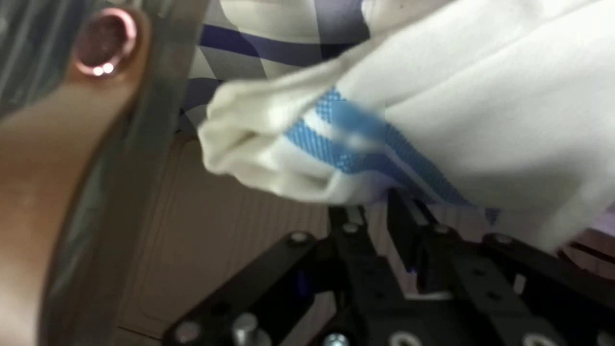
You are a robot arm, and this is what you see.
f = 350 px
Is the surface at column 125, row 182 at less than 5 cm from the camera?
no
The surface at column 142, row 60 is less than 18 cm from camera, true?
yes
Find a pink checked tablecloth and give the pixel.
not visible
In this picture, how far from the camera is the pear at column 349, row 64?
not in frame
